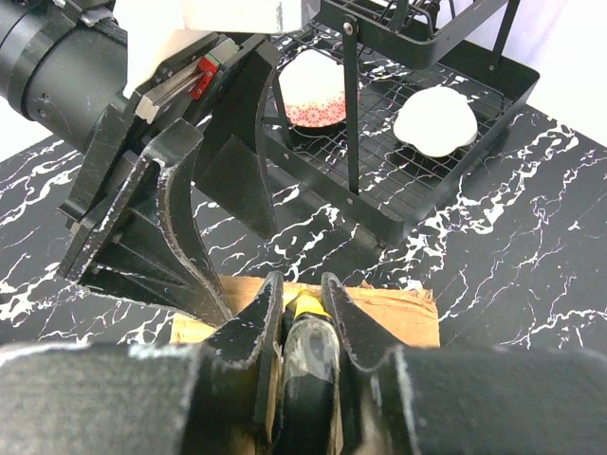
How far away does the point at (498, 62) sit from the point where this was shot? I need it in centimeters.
46.2 cm.
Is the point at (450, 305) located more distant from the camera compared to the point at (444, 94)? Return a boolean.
False
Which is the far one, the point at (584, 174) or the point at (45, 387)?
The point at (584, 174).
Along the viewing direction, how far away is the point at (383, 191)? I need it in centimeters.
45.7 cm.
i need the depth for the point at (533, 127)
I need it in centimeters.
48.8 cm.
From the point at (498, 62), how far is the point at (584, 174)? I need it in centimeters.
17.4 cm.
